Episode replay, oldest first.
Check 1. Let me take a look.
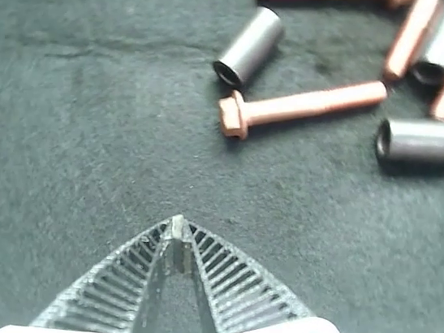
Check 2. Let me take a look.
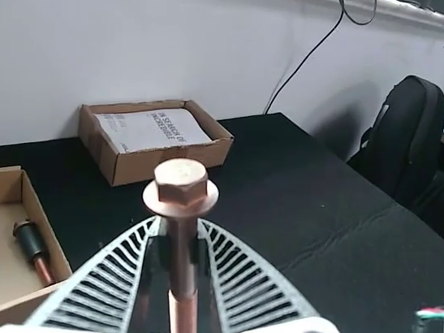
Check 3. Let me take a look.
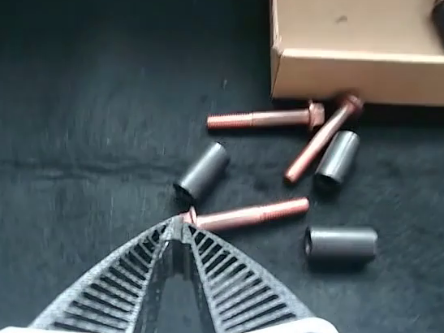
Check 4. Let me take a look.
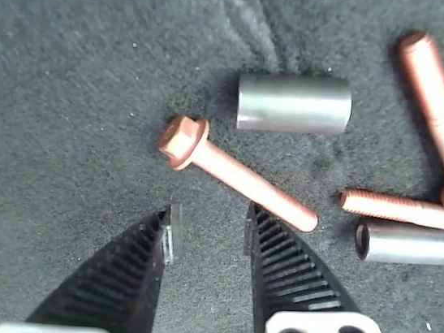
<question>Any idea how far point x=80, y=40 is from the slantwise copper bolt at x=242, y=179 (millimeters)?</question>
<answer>77 mm.</answer>
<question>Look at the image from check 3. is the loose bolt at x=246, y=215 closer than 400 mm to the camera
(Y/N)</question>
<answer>Y.</answer>
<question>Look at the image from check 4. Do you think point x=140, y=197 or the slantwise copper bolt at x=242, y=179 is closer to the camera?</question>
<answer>The slantwise copper bolt at x=242, y=179.</answer>
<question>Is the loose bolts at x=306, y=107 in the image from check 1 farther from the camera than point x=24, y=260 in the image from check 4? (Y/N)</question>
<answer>N.</answer>
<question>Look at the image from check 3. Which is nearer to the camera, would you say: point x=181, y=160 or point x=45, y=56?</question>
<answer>Point x=181, y=160.</answer>
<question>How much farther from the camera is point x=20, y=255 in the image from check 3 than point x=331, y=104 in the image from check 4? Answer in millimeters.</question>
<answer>78 mm.</answer>
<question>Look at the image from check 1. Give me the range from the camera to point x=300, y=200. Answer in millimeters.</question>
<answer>155 mm.</answer>
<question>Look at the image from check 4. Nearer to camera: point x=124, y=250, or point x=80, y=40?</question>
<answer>Point x=124, y=250.</answer>
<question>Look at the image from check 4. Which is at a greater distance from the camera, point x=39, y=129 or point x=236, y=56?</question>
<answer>Point x=39, y=129.</answer>
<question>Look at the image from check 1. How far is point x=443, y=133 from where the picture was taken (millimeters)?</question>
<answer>145 mm.</answer>
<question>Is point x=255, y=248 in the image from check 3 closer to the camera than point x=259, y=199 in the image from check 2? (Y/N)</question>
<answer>Y.</answer>
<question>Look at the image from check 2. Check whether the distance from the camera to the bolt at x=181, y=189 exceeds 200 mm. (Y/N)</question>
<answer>N.</answer>
